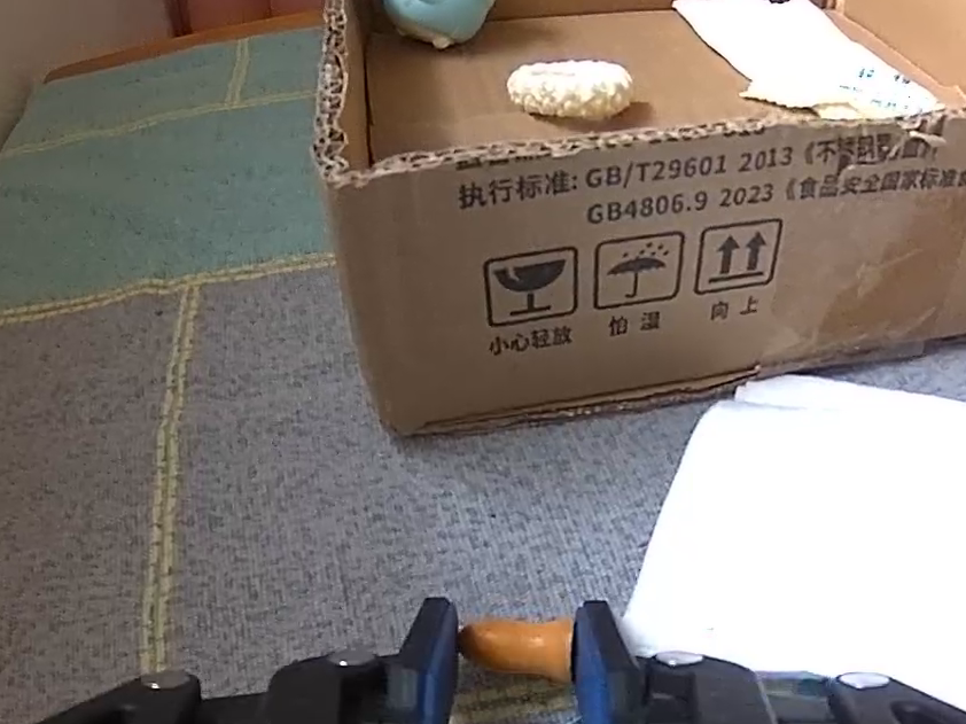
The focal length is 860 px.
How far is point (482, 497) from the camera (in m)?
0.200
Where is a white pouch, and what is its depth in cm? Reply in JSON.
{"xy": [804, 49], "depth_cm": 31.0}
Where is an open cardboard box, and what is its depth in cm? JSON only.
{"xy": [758, 244], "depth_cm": 18.5}
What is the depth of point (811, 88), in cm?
29.1
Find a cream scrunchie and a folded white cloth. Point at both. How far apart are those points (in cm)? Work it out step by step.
Cream scrunchie: pixel (569, 86), depth ≈ 26.7 cm
Folded white cloth: pixel (873, 531), depth ≈ 15.5 cm
Offset in the image plane ≈ 14.1 cm
Depth offset = 26.7 - 15.5 = 11.2 cm
Distance = sqrt(offset in the image plane^2 + depth offset^2) = sqrt(14.1^2 + 11.2^2) = 18.0 cm
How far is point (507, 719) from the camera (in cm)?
16.2
